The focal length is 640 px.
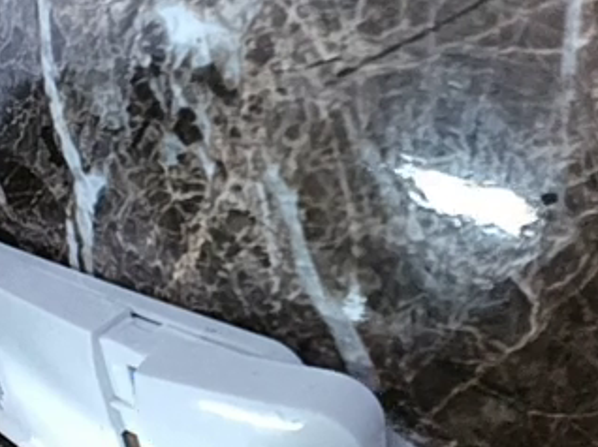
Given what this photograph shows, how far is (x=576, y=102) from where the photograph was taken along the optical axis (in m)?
0.061

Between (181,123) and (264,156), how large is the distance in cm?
1.6

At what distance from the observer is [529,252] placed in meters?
0.071

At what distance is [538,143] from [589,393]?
0.032 metres

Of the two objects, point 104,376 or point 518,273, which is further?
point 104,376

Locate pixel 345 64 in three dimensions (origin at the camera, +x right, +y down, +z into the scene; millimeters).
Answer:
(6, -19, 76)

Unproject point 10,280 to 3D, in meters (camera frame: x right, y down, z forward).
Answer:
(-0.060, 0.012, 0.124)

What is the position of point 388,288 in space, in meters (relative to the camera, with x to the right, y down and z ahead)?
(0.012, 0.009, 0.085)

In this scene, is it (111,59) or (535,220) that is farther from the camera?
(111,59)

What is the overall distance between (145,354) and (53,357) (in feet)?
0.092

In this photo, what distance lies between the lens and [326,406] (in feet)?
0.274

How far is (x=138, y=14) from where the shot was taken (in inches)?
3.66

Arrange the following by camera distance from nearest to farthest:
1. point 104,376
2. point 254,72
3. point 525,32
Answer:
point 525,32 < point 254,72 < point 104,376

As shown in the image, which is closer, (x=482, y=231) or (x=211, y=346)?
(x=482, y=231)

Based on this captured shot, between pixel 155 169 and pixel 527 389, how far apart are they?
0.217ft

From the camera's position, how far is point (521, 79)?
2.52 inches

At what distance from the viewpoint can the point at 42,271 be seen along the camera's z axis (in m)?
0.126

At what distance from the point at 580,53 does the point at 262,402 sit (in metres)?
0.059

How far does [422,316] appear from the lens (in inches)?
3.27

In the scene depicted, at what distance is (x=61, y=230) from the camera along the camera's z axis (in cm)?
12.9

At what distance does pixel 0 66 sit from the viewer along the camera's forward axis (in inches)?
4.79

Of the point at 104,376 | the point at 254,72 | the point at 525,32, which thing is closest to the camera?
the point at 525,32
